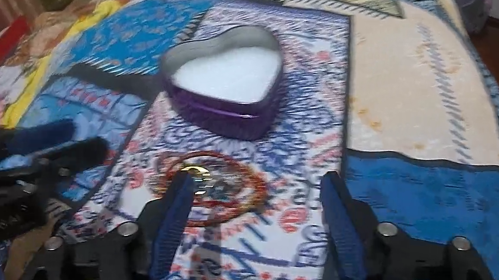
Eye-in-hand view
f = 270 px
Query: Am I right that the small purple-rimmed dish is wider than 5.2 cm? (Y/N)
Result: Y.
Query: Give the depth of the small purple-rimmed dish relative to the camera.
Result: 17.2 cm.
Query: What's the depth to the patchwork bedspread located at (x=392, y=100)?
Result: 20.8 cm.
